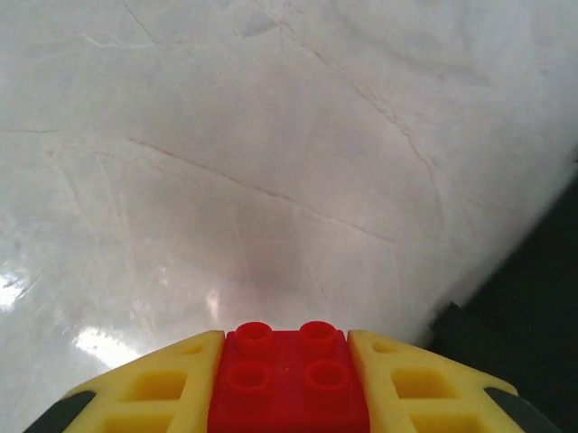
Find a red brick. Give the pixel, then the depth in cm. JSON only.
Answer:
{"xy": [287, 379], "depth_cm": 6.9}

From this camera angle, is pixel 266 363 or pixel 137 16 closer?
pixel 266 363

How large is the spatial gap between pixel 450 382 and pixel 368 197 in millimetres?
77

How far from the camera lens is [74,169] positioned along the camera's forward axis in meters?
0.106

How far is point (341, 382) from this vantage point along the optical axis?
0.064m

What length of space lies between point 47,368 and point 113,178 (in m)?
0.069

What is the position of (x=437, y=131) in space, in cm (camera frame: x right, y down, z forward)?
(5.7, -3.2, 13.0)

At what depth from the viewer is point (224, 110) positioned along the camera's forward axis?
0.112 metres

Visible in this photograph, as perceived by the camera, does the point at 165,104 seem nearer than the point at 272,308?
Yes

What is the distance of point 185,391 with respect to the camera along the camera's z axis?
0.203ft

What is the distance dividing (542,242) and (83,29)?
17.7cm

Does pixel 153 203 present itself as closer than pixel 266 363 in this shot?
No

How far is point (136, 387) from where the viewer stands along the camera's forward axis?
0.209ft

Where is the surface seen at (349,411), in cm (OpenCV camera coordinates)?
(1.1, 3.1, 5.7)

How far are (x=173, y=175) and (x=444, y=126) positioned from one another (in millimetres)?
98

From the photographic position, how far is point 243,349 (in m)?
0.077

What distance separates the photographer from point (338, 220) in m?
0.129

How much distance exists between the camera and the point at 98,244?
113mm
